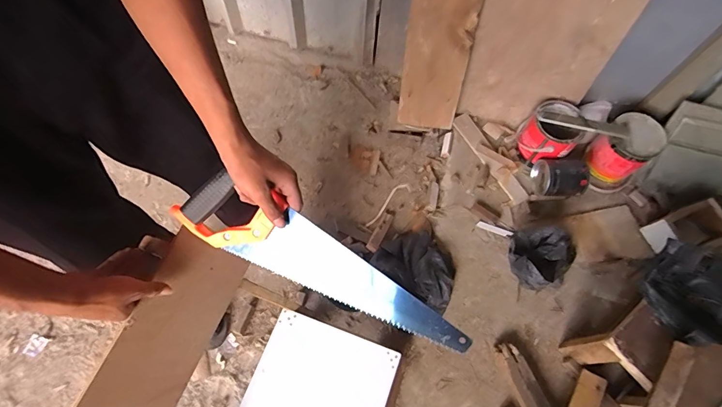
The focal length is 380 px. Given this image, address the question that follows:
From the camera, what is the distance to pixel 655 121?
3.736 feet

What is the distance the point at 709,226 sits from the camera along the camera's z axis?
1066 mm

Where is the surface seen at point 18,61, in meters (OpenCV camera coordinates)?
(-0.334, -0.139, 0.384)

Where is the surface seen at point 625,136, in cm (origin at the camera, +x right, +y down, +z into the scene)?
(74.3, -18.6, 107.5)

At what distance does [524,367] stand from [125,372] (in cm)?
85.9

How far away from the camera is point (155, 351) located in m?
0.58

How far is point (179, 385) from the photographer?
625mm

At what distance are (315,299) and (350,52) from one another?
0.88m

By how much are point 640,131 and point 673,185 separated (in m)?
0.23

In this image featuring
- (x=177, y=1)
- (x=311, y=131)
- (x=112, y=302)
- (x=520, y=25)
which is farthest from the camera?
(x=311, y=131)

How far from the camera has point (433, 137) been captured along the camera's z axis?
4.250ft

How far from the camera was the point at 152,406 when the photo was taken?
58.3 centimetres

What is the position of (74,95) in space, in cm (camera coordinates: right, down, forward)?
(-31.7, -11.9, 43.4)

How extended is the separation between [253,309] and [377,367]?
0.41 metres

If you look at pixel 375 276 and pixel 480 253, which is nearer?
pixel 375 276

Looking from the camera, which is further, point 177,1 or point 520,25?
point 520,25

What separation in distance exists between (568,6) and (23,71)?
111.3 centimetres

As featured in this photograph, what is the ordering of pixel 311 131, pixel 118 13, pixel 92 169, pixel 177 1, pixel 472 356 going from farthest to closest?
pixel 311 131
pixel 472 356
pixel 92 169
pixel 118 13
pixel 177 1

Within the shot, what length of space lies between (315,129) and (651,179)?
1.13 metres

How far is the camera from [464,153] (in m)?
1.25

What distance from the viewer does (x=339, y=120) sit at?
1328 millimetres

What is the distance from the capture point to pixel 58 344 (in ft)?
3.30

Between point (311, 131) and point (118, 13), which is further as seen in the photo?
point (311, 131)
